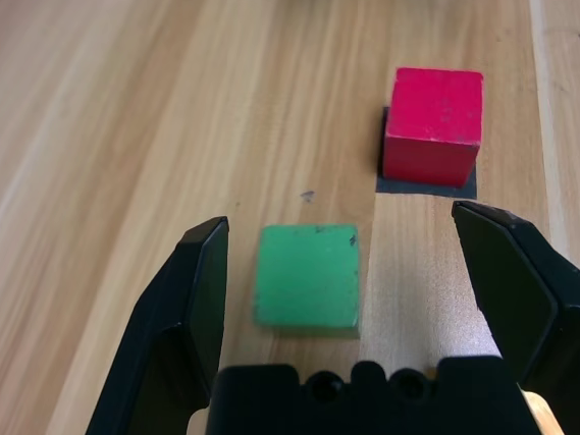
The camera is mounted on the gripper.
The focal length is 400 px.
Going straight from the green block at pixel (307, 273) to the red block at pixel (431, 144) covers 77 mm.
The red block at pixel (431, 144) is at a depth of 171 mm.
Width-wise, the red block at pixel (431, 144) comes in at 38 mm.
